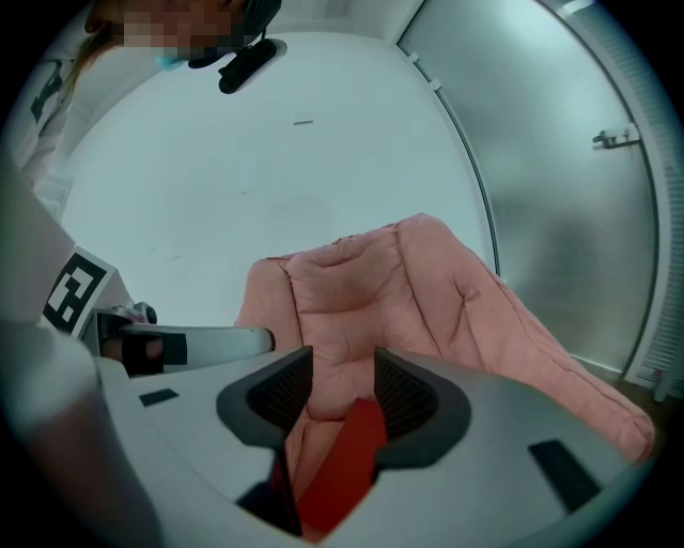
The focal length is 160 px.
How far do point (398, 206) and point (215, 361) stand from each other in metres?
0.72

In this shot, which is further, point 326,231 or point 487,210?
point 487,210

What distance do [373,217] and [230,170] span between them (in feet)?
1.98

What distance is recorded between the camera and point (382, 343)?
0.39 m

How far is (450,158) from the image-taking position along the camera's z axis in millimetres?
695

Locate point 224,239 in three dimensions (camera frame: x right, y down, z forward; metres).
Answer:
(-0.433, -0.113, 0.508)

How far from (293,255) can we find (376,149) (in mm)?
583

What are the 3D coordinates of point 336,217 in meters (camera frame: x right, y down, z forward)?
(-0.026, -0.196, 0.586)

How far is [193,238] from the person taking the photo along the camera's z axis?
18.89 inches

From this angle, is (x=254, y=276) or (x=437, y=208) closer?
(x=254, y=276)

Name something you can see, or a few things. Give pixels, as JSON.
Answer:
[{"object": "glass partition", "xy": [556, 193]}, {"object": "book", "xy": [340, 466]}]

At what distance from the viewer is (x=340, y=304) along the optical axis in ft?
1.48

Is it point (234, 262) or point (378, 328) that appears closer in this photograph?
point (378, 328)

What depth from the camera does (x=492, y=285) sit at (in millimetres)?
249

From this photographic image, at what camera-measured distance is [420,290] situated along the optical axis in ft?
1.30

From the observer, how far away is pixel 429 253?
0.39 m

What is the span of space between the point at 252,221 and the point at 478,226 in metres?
1.12

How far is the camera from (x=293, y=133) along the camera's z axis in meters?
0.54
